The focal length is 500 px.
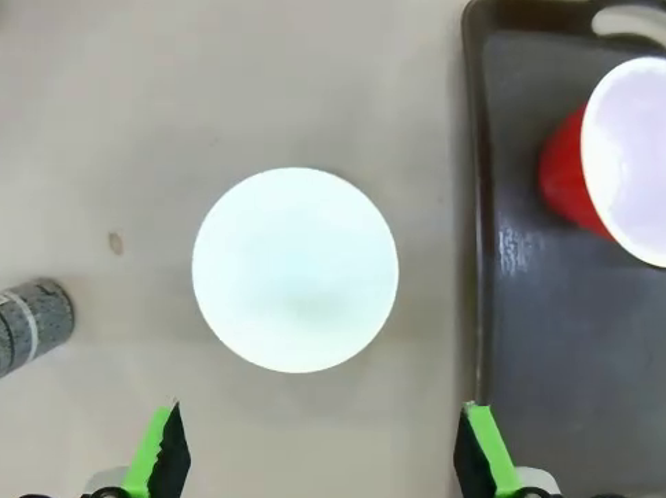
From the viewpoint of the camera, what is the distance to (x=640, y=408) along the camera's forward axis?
319 mm

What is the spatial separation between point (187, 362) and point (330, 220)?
146mm

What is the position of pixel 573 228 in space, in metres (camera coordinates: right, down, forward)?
(0.163, -0.016, 0.313)

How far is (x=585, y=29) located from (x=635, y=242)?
18.2cm

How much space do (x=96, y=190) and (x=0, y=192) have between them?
0.09 m

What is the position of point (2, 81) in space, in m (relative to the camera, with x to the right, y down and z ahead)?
(-0.256, -0.137, 0.314)

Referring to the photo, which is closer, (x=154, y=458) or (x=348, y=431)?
(x=154, y=458)

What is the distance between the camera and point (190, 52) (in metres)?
0.31

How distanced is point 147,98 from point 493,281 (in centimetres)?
26.3

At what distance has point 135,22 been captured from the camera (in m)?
0.31

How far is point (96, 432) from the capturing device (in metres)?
0.33

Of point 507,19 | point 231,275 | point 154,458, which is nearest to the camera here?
point 154,458

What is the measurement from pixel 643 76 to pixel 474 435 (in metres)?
0.19

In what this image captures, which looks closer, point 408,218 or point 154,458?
point 154,458

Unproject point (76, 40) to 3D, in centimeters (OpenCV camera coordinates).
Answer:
(-18.6, -15.8, 31.2)

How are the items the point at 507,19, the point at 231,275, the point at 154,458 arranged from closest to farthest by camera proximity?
the point at 154,458
the point at 231,275
the point at 507,19

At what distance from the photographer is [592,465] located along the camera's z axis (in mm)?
324

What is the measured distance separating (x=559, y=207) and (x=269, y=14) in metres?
0.23

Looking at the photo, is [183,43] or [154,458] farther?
[183,43]

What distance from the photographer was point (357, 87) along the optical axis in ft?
1.02

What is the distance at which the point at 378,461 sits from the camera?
32.7 cm

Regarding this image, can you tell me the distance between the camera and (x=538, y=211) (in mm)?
312

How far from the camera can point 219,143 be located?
0.32m
